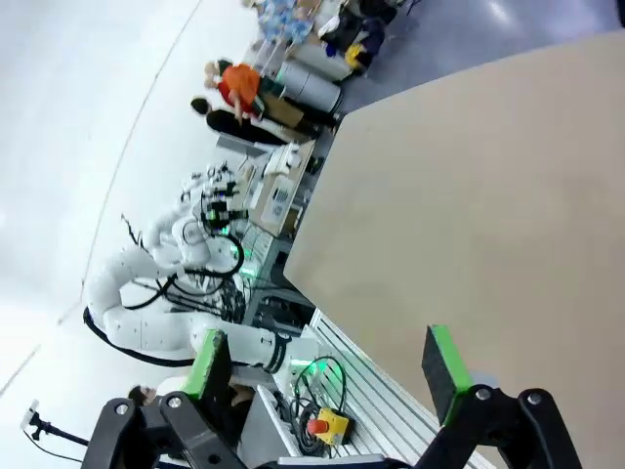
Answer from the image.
Which would the camera see as farther away: point (x=506, y=43) or point (x=598, y=76)?
=> Point (x=506, y=43)
How far away from the viewer does point (x=457, y=123) sit?
=> Around 60 cm
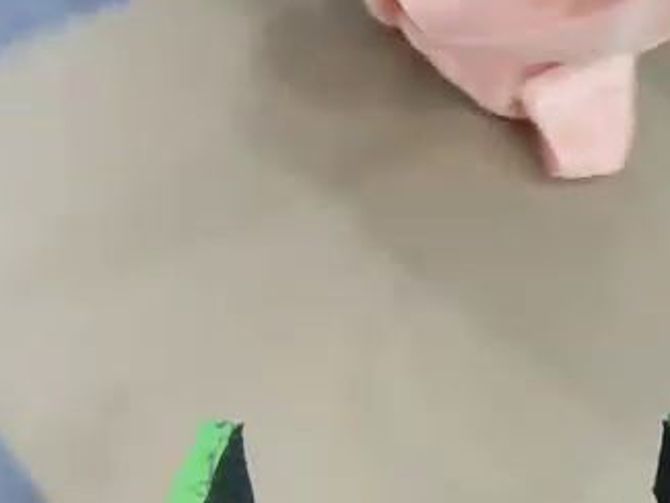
Which would the camera see as farther away: point (x=40, y=170) or point (x=254, y=29)?
=> Point (x=254, y=29)
How far away from the viewer does point (x=198, y=147) sit?
=> Around 56 cm
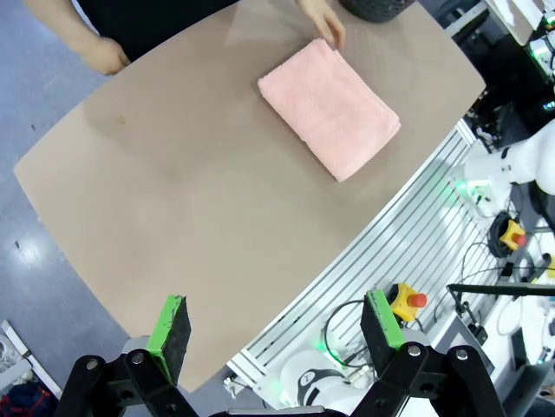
Which would the camera see as farther away: point (x=222, y=105) or point (x=342, y=277)?
=> Point (x=342, y=277)
How far away from the viewer does point (x=110, y=246) sit?
=> Around 54 cm
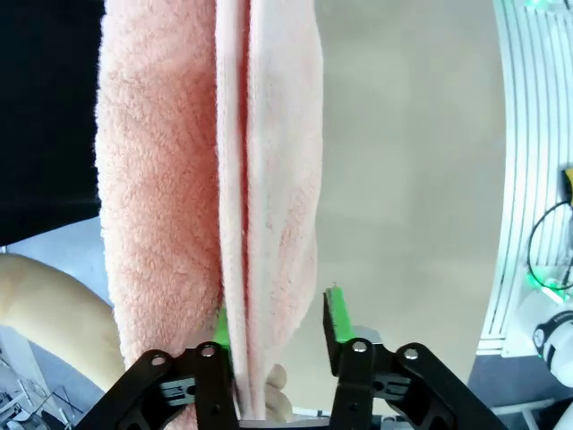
Which would the camera see as farther away: point (x=357, y=74) or point (x=59, y=382)?
=> Point (x=59, y=382)
How far away from the viewer does point (x=15, y=332) sit?
=> Around 246 cm
